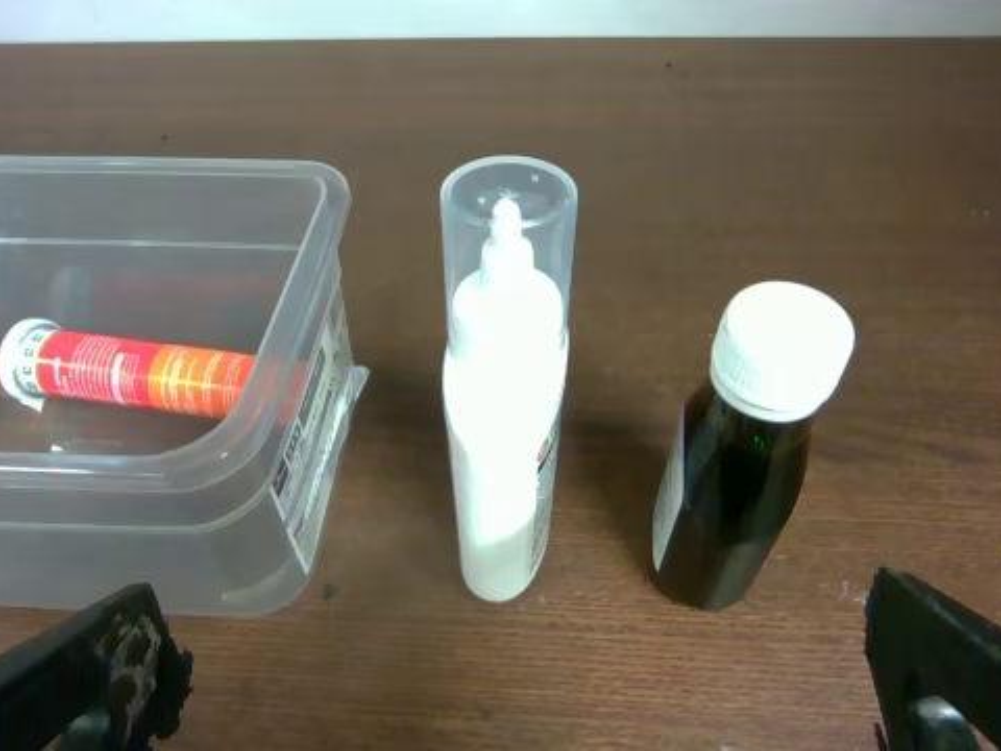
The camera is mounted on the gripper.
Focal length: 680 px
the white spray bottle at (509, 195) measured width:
1 inch
